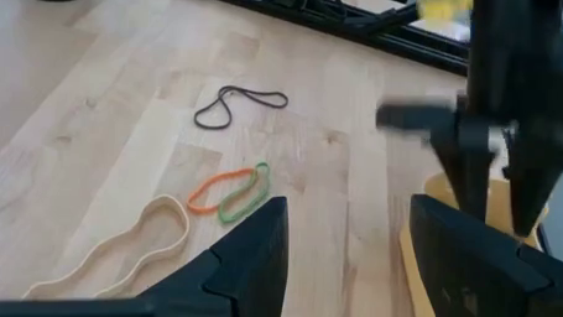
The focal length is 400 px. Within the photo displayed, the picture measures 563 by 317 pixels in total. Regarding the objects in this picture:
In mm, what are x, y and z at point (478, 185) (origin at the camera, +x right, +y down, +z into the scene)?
(133, 18, 263)

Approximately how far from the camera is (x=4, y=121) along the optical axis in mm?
396

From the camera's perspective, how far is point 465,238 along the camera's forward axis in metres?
0.075

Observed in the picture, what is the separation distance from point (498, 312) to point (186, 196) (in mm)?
348

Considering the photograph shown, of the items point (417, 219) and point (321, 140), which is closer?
point (417, 219)

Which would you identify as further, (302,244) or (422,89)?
(422,89)

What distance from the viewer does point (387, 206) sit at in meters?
0.435

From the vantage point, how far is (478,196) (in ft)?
0.879

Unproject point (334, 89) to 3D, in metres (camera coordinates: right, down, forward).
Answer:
(0.073, -0.093, 0.538)

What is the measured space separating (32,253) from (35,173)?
76mm

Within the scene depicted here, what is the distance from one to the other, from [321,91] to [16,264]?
36.9 cm

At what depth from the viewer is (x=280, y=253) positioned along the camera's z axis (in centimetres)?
9.1

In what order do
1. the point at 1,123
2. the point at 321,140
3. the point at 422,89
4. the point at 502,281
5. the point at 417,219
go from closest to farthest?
the point at 502,281
the point at 417,219
the point at 1,123
the point at 321,140
the point at 422,89

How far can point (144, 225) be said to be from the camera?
1.189 feet

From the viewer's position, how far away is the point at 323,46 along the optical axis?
596 millimetres

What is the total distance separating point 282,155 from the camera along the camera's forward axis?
446 millimetres

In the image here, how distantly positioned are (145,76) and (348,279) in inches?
12.57
